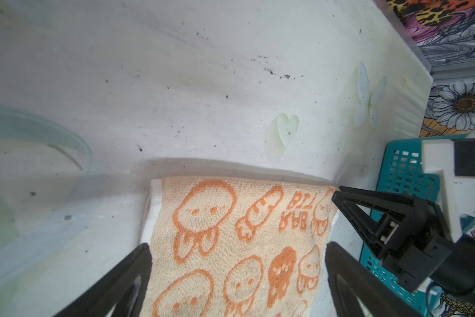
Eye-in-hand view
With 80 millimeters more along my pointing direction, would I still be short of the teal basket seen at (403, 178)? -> Yes.
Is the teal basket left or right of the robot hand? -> Right.
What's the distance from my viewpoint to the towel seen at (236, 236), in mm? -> 164 millimeters.
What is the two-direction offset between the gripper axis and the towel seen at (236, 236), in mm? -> 2 millimeters left / 49 millimeters down.
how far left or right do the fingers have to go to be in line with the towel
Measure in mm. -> 2 millimeters left.
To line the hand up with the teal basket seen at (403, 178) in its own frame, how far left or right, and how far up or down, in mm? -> 293 millimeters right / 92 millimeters down.
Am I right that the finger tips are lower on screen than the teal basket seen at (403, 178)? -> Yes.
